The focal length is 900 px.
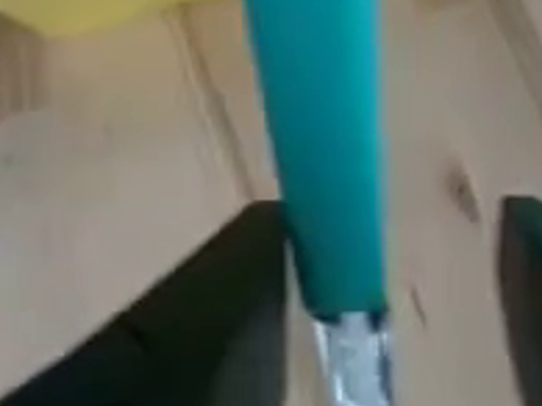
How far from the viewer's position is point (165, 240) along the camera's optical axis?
1.071 ft

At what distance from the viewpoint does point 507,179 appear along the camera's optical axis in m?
0.313

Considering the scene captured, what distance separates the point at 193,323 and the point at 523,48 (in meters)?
0.272

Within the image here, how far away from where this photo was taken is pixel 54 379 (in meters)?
0.068

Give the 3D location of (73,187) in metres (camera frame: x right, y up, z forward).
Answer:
(-0.071, 0.006, 0.335)

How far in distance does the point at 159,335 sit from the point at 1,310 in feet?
0.888

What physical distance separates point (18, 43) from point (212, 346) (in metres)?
0.302

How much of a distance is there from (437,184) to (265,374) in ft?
0.790

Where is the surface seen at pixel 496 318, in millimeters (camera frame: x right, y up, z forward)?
(75, -38, 305)

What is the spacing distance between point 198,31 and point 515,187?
13.0 cm

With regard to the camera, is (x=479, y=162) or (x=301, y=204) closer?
(x=301, y=204)

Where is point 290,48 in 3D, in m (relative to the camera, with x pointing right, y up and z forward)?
(0.002, 0.015, 0.086)

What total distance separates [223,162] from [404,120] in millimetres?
67

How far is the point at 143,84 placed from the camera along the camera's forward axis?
1.113 ft

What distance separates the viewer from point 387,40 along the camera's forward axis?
330 mm

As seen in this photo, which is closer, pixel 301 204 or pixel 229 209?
pixel 301 204

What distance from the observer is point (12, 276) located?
331 mm

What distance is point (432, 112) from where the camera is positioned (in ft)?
1.055

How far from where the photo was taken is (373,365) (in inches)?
3.98

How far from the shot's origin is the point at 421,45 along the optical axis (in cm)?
32.7
